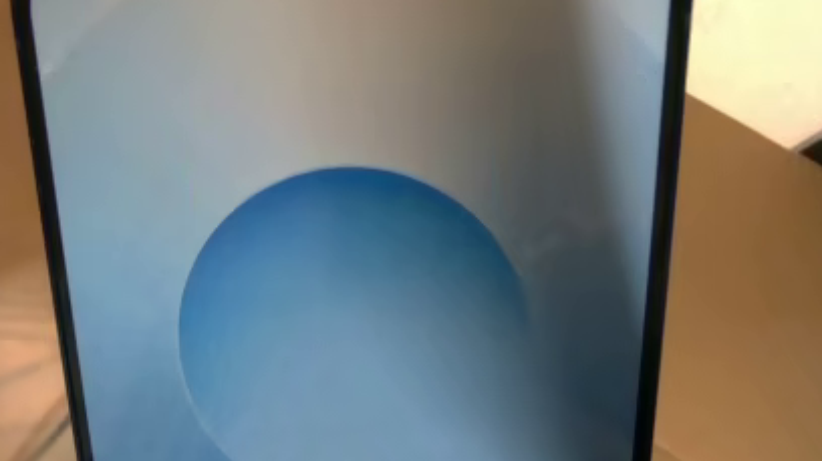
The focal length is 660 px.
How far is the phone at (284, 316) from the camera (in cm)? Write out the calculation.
Physical span ≈ 7.2 cm
Edge pixels: (59, 316), (663, 316)
Apparent span = 663 − 59 = 604 px
Distance from the camera = focal length × physical span ÷ apparent span = 660 × 7.2 ÷ 604 = 7.9 cm
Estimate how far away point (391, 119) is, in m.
0.072
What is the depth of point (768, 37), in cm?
66.1
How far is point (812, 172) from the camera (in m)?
0.824
